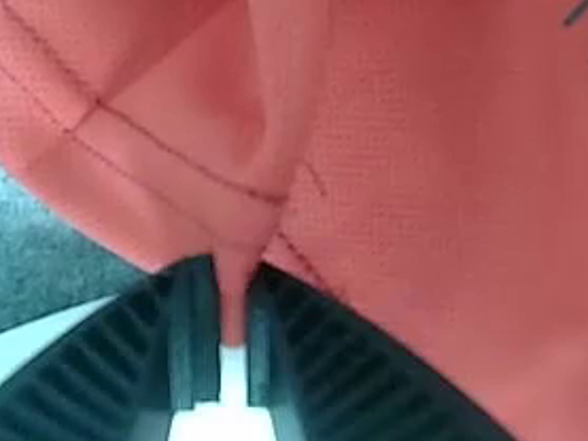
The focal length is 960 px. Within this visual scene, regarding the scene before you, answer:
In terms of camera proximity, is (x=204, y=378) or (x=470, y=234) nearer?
(x=204, y=378)

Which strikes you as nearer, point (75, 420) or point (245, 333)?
point (75, 420)

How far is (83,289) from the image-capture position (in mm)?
192

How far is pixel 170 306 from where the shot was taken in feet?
0.399

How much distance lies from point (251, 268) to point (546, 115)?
5.5 centimetres

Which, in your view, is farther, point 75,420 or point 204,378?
point 204,378

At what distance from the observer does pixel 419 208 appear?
6.16 inches

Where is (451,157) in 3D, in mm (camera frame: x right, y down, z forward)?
(25, -10, 154)

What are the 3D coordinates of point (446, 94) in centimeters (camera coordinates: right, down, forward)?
(2.4, -2.0, 15.1)

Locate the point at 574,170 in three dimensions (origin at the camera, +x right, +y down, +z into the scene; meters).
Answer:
(0.045, -0.008, 0.156)

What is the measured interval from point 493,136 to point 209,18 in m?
0.049

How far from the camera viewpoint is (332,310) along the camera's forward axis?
120 millimetres

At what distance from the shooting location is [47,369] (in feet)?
0.352

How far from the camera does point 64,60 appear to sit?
146 mm

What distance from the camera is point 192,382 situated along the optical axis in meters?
0.123

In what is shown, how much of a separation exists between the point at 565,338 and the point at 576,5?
0.182ft

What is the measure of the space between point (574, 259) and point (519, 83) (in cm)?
3.1

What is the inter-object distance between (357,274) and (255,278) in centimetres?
3.3

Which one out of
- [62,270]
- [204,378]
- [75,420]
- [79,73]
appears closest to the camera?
[75,420]

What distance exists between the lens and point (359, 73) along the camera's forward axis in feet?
0.489

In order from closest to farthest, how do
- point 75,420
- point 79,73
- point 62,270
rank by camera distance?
1. point 75,420
2. point 79,73
3. point 62,270

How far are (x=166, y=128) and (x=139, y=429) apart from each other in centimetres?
5.7

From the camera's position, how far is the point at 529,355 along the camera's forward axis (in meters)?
0.165
